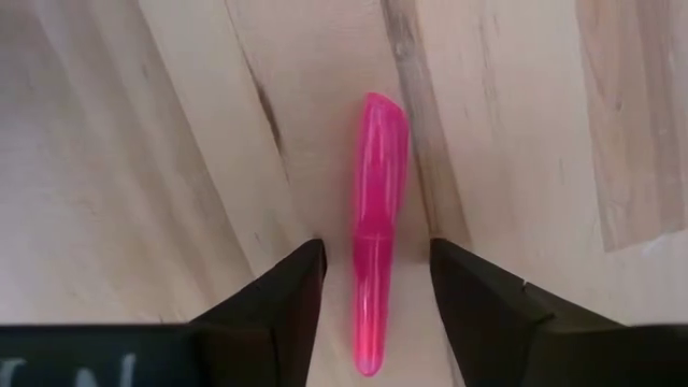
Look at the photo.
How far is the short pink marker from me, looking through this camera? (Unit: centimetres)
10.2 cm
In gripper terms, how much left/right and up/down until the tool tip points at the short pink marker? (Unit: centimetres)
left by 0.1 cm, up by 1.2 cm
